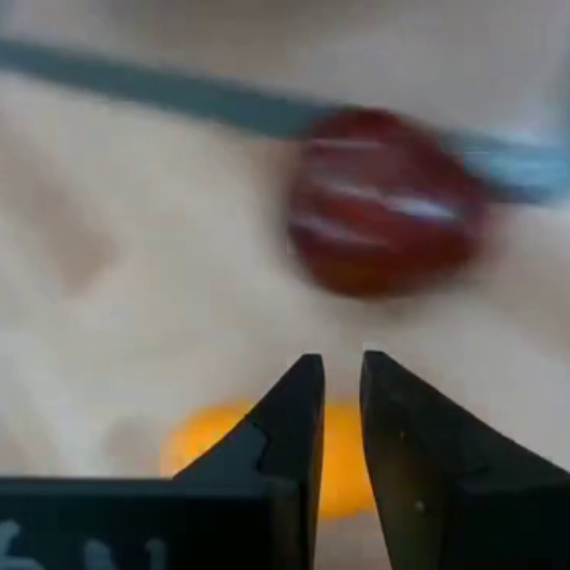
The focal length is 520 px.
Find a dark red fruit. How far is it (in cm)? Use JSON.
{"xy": [387, 203], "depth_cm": 18.4}
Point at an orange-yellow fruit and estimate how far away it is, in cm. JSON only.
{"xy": [347, 497], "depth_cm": 19.6}
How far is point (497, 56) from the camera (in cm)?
22.5
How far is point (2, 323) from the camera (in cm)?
33.9
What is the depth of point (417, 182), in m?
0.182
